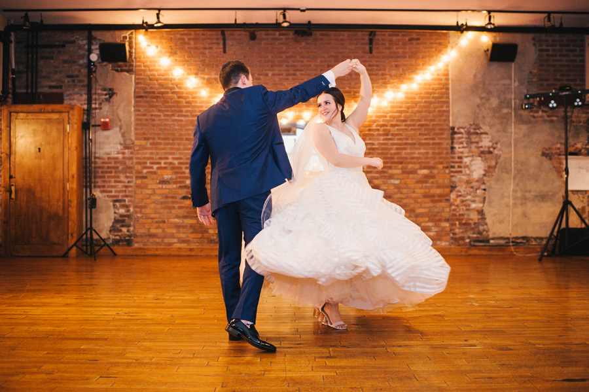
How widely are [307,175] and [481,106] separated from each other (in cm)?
443

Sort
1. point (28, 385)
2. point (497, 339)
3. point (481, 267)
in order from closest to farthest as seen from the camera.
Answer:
point (28, 385) < point (497, 339) < point (481, 267)

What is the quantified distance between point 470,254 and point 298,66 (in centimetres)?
376

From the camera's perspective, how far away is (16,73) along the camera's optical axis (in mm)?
5988

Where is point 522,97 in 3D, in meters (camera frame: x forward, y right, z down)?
(6.05, 3.42, -1.48)

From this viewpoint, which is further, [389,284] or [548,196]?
[548,196]

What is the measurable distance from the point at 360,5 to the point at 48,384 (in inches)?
208

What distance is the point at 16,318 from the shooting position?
9.11 feet

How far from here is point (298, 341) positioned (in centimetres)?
233

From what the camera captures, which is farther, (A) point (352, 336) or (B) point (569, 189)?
(B) point (569, 189)

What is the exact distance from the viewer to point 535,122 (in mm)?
6055

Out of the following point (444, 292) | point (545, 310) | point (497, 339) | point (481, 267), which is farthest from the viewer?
point (481, 267)

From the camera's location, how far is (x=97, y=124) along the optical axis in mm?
5980

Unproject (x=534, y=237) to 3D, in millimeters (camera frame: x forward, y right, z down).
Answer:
(6004, 3567, 613)

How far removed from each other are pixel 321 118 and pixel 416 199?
3601 millimetres

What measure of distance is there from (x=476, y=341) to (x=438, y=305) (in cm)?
84

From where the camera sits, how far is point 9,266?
4.93 metres

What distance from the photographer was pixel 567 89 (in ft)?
17.9

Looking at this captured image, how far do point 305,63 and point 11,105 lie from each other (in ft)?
13.9

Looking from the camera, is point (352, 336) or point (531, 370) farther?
point (352, 336)

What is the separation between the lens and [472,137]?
6016 millimetres

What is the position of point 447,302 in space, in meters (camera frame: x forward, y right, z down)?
(3.25, 1.24, 0.86)

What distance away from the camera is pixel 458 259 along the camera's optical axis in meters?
5.58
